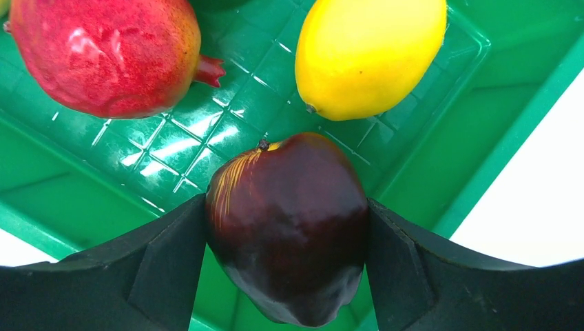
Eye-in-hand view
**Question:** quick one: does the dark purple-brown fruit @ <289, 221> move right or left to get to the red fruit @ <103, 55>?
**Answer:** left

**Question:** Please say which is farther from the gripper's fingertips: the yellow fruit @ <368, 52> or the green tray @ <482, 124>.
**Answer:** green tray

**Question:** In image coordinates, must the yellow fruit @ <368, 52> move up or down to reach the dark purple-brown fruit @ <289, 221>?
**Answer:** down

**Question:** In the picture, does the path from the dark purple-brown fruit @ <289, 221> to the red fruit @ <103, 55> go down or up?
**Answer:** up

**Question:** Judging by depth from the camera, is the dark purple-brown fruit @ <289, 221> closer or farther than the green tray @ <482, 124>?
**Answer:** closer

